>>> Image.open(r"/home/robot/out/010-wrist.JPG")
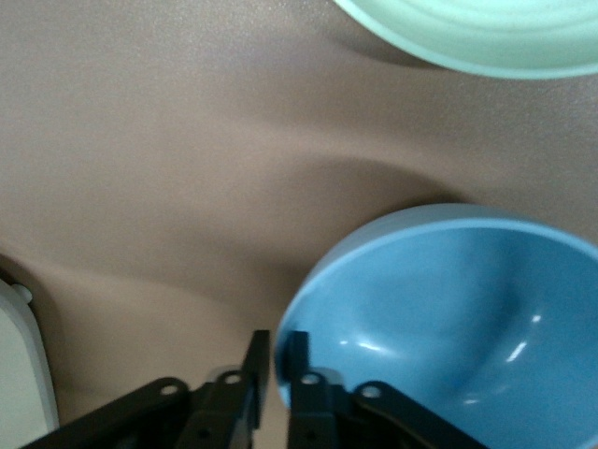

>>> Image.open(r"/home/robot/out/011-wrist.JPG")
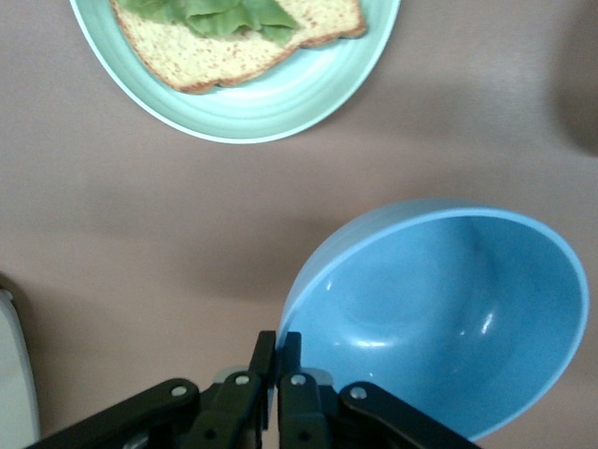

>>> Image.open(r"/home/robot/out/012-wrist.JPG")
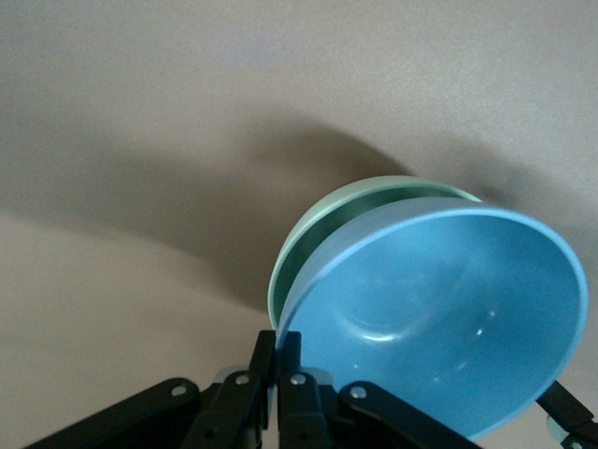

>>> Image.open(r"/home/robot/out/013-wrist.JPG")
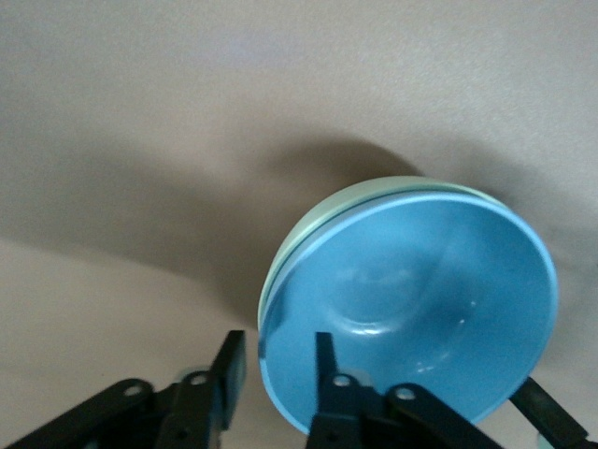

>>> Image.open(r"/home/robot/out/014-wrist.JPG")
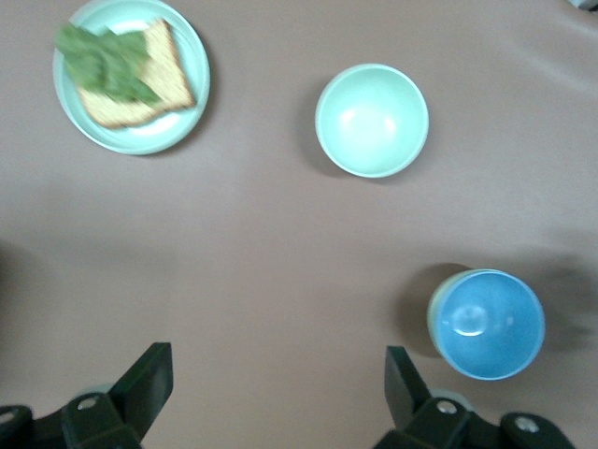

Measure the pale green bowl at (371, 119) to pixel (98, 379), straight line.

Around 53.7 cm, point to point.

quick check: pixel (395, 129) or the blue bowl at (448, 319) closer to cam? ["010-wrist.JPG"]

Pixel (395, 129), it seems.

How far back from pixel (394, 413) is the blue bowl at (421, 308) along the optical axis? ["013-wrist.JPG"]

That's about 10.1 cm.

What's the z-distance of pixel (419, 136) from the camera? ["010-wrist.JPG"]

15.3 cm.

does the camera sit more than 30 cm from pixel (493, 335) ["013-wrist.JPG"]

Nope.

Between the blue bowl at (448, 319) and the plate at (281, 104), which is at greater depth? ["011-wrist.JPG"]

The plate is farther.

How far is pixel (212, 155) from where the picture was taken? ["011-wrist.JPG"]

Its depth is about 27.5 cm.

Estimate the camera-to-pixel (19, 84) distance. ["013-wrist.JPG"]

16.2 cm or so.

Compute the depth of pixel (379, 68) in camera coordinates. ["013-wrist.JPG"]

Around 17.0 cm.

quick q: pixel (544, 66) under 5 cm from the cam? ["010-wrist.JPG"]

Nope.

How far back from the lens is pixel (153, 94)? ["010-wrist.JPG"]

Approximately 15.8 cm.

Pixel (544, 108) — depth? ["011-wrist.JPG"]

Pixel (544, 108) sits about 25.5 cm away.

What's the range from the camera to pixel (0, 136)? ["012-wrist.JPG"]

Around 19.3 cm.

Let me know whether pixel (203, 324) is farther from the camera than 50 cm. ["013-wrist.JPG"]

Nope.

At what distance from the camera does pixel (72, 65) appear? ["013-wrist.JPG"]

Approximately 16.0 cm.

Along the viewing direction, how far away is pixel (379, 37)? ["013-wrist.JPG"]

It's roughly 16.4 cm from the lens.

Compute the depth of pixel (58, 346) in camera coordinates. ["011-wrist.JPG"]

About 34.9 cm.

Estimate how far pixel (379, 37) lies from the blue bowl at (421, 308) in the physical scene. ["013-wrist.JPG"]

approx 14.2 cm

